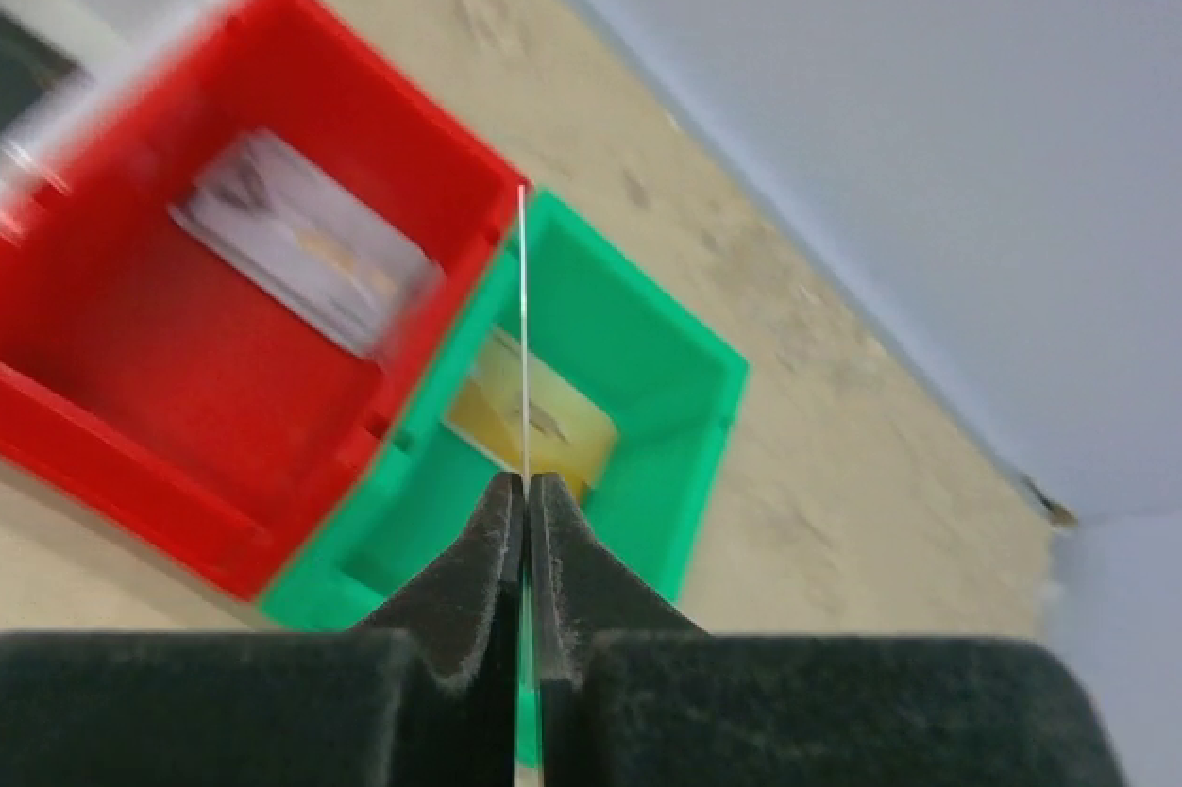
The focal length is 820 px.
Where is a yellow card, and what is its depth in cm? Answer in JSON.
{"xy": [550, 425], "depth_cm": 37.5}
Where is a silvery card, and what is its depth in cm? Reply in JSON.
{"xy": [308, 240], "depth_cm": 33.5}
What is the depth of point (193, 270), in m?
0.313
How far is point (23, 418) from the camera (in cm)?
23.5
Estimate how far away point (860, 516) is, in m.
0.485
